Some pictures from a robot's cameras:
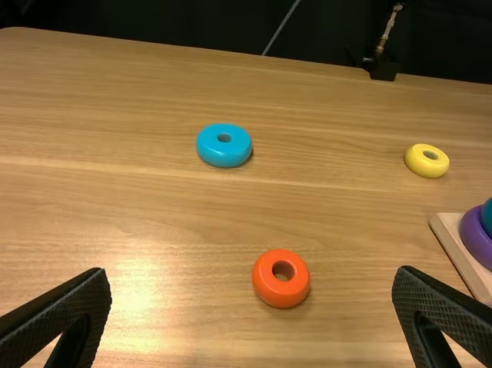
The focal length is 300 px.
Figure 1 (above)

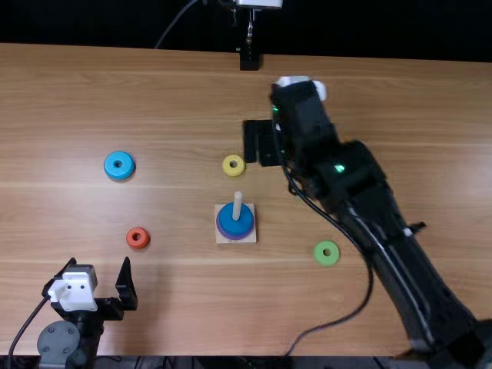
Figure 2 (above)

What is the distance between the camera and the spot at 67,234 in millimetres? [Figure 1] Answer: 240 mm
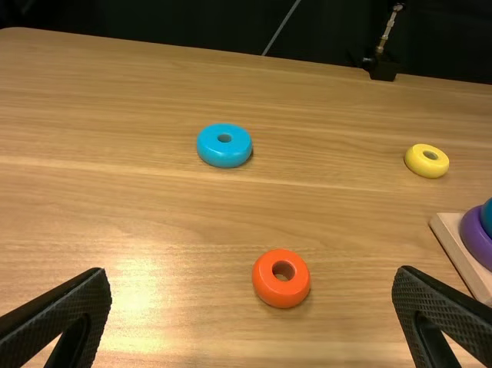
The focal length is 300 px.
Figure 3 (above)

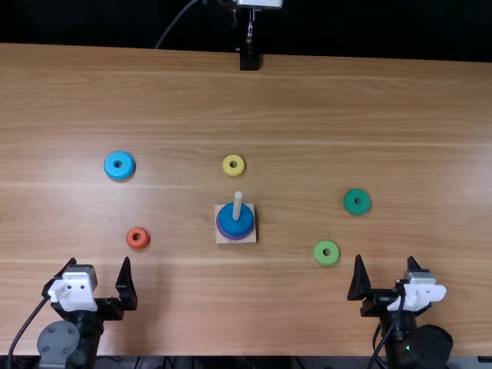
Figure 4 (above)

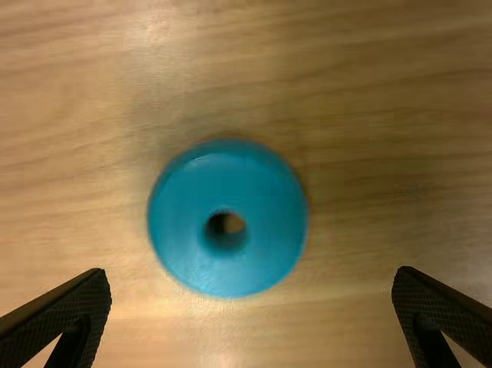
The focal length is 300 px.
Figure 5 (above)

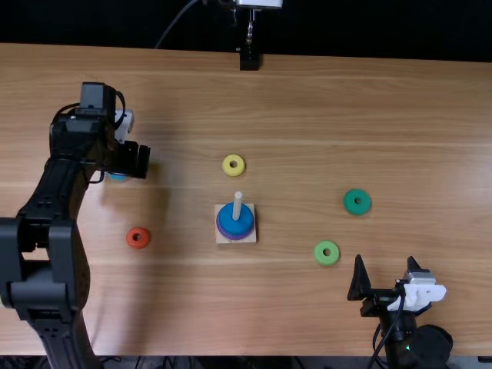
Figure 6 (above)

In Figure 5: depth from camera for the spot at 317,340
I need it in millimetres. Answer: 143 mm
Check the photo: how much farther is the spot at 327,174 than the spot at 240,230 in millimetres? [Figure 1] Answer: 72 mm
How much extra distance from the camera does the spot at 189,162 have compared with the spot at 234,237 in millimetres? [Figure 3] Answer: 63 mm
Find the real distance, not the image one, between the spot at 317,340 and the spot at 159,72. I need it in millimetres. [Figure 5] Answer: 139 mm
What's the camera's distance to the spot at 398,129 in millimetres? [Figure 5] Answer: 118 mm
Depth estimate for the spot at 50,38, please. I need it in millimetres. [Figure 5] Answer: 111 mm
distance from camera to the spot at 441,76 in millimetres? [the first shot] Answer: 714 mm
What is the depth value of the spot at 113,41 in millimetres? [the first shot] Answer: 534 mm
